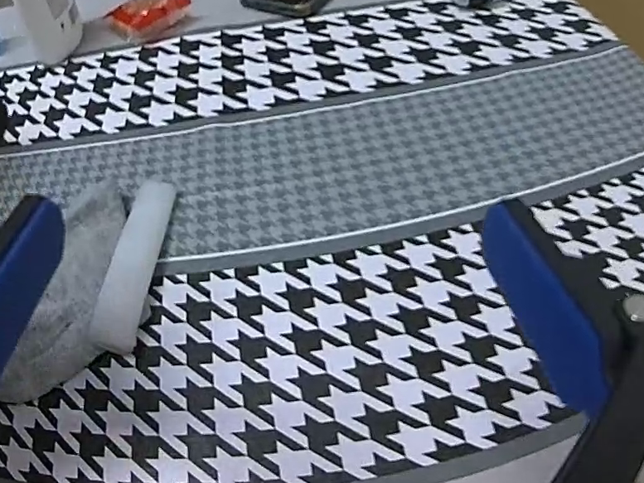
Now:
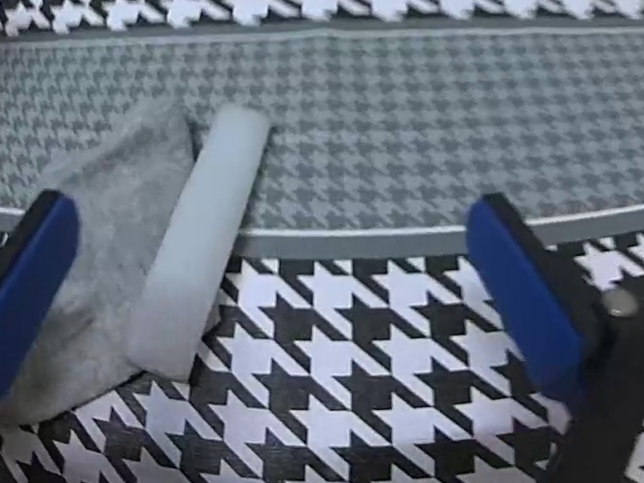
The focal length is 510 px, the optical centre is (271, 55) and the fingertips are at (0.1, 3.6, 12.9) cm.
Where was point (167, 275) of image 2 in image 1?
[113, 288]
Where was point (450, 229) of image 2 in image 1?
[301, 242]
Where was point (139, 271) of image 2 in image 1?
[96, 289]
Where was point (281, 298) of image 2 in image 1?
[189, 297]
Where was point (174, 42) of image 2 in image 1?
[108, 144]
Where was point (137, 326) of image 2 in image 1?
[97, 320]
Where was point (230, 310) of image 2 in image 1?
[157, 308]
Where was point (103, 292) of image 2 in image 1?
[74, 305]
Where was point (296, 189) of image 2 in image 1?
[196, 230]
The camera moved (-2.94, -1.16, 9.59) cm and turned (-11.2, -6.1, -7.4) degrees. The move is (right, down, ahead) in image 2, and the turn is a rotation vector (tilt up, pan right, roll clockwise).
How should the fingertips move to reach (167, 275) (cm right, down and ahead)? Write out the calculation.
In image 1: (113, 288)
Lens distortion: too large to triangulate
Estimated depth ≈ 14.4 cm
Right of the camera ≈ -3.2 cm
Down from the camera ≈ 6.8 cm
Offset = (right, down, depth) - fingertips = (-3.2, 6.8, 14.4) - (0.1, 3.6, 12.9) = (-3.3, 3.2, 1.5) cm
Between the fingers? no
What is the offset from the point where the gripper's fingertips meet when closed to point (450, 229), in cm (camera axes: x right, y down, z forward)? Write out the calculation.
In image 1: (301, 242)
Lens distortion: too large to triangulate
Estimated depth ≈ 16.1 cm
Right of the camera ≈ 6.2 cm
Down from the camera ≈ 6.0 cm
Offset = (right, down, depth) - fingertips = (6.2, 6.0, 16.1) - (0.1, 3.6, 12.9) = (6.1, 2.4, 3.2) cm
Between the fingers? no
